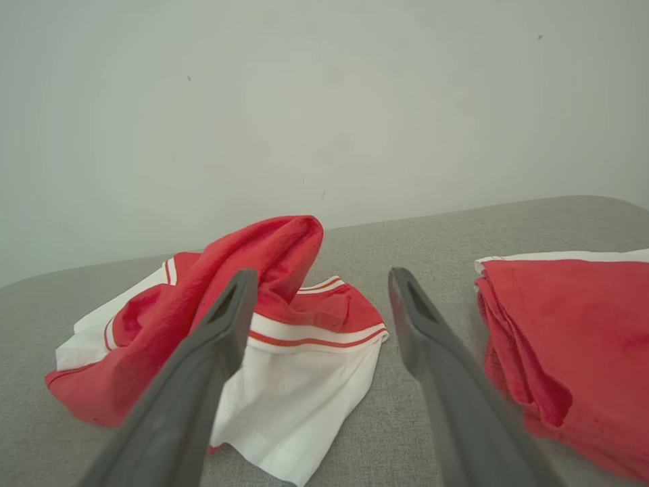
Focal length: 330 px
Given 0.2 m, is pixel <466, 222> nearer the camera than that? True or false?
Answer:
False
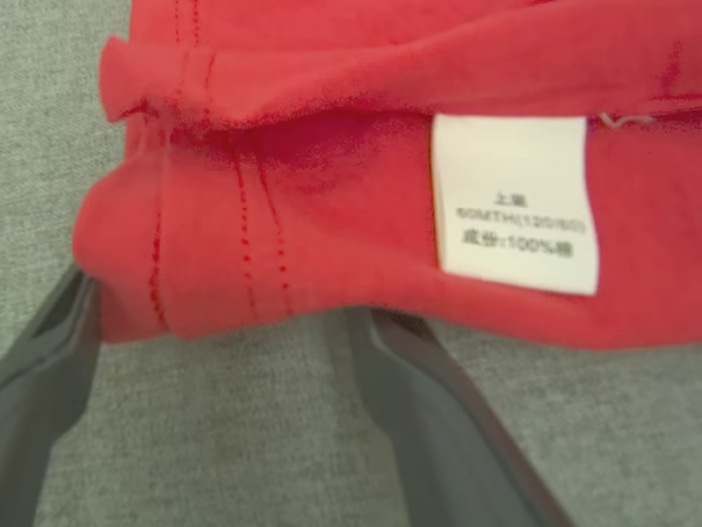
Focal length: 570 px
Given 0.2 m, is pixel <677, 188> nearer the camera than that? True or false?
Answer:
True
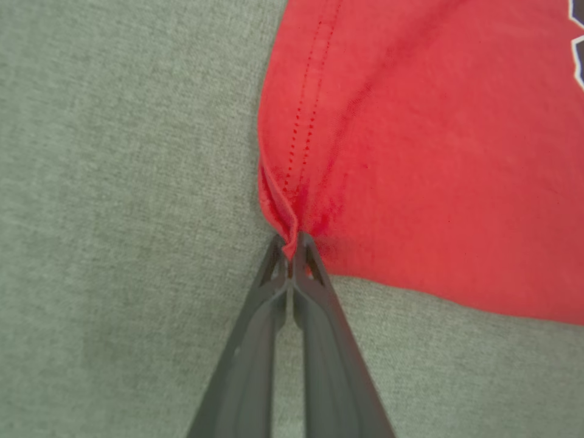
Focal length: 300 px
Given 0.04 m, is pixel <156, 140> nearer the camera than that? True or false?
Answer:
False
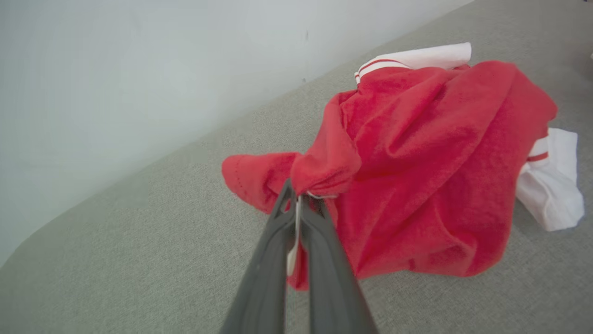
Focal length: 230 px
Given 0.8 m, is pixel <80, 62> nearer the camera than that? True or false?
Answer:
True
